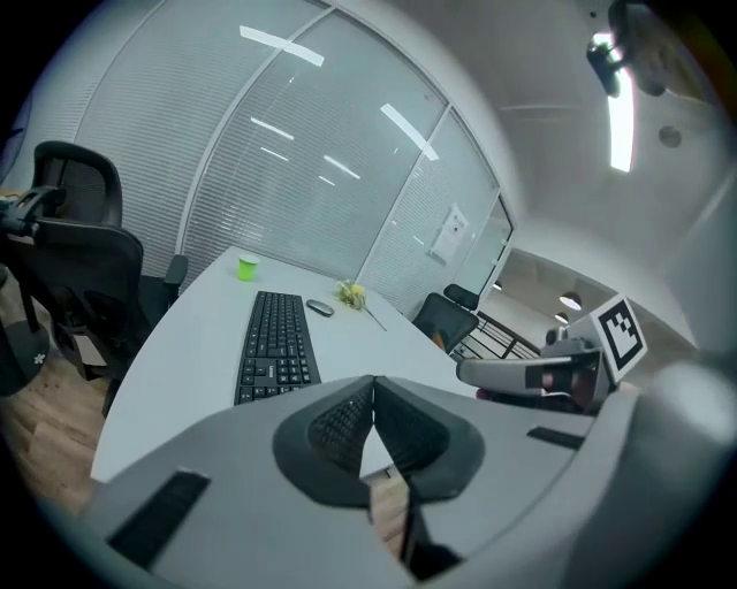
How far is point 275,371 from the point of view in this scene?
0.835ft

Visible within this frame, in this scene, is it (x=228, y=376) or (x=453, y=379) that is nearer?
(x=228, y=376)

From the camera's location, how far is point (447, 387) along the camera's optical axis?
48.5 cm

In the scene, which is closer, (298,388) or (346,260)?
(298,388)

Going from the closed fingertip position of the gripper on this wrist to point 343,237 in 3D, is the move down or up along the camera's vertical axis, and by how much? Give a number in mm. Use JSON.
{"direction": "up", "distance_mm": 380}

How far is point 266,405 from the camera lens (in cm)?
6.2

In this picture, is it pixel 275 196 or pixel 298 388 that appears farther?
pixel 275 196

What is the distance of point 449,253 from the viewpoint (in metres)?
1.440

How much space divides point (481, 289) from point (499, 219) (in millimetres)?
935

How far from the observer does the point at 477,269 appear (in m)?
1.871

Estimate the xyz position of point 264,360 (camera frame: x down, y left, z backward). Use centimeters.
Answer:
(11.7, 18.1, -26.3)

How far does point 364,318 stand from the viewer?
708mm

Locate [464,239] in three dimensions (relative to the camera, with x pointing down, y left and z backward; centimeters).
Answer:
(-49.4, -88.6, -145.7)

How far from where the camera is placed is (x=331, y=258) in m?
1.009

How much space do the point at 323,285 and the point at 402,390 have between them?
0.788m

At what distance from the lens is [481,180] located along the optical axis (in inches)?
48.94

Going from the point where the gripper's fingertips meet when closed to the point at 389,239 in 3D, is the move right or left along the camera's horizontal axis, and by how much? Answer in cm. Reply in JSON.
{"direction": "right", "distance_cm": 13.1}

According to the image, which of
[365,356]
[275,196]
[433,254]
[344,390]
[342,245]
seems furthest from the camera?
[433,254]

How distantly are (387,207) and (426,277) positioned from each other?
0.705 m

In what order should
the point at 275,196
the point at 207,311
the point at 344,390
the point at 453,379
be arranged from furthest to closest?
the point at 275,196 > the point at 453,379 > the point at 207,311 > the point at 344,390

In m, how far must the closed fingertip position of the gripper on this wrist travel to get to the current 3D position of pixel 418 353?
0.578

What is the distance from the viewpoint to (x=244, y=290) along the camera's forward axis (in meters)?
0.456

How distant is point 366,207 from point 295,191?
0.408m

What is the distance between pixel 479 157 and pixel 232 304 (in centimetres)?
193.0

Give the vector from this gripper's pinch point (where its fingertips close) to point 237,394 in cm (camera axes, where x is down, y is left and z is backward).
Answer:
(8.9, 19.2, -8.0)

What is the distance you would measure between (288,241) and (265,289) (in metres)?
0.432

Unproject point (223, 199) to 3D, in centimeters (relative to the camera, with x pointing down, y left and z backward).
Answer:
(-44.8, 69.2, -62.8)
